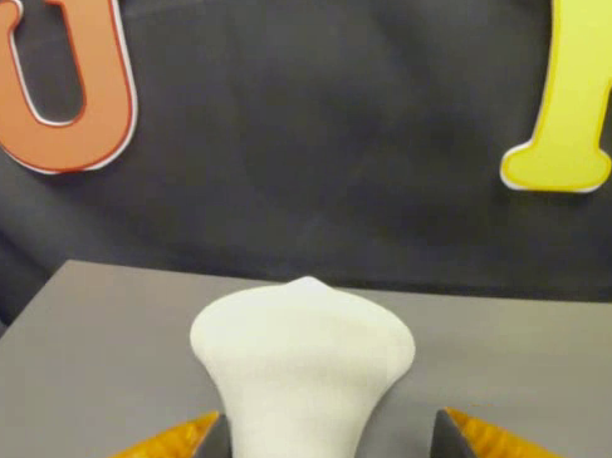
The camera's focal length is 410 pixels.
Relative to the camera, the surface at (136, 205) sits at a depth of 17.6 in.
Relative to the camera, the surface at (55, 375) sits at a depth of 6.7 in.
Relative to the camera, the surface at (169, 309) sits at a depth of 8.3 in.
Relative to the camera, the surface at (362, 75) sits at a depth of 12.6 in.
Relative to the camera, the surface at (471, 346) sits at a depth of 6.8 in.
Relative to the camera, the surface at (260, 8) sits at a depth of 11.7 in.
